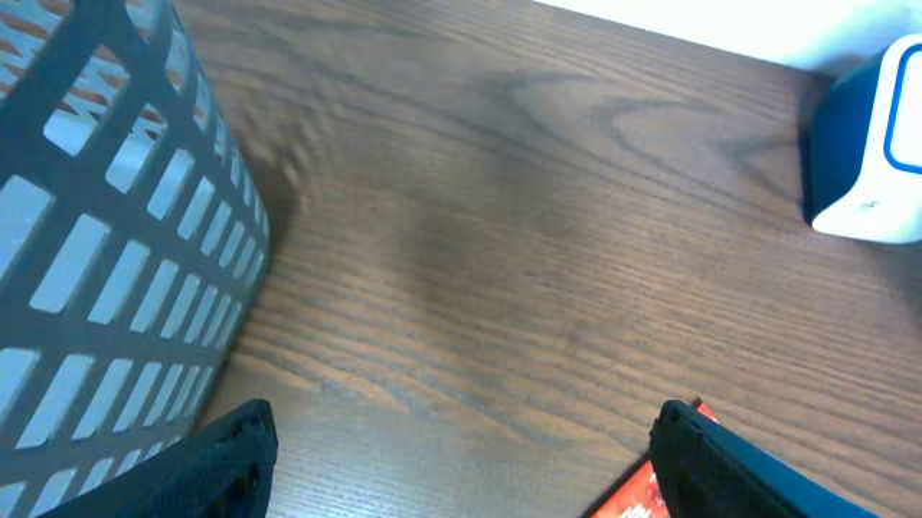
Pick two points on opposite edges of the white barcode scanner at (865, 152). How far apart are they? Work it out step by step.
Real size: about 12.7 cm
Edges: (865, 64), (865, 239)
Size in pixels = 239 - 64 = 175 px
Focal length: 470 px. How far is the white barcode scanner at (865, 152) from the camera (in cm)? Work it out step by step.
Distance from the camera = focal length * real size / size in pixels = 470 * 12.7 / 175 = 34.1 cm
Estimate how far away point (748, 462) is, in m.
0.07
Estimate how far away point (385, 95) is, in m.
0.36
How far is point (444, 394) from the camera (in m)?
0.30
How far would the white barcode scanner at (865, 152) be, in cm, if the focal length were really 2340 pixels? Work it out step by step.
Distance from the camera = focal length * real size / size in pixels = 2340 * 12.7 / 175 = 169.8 cm
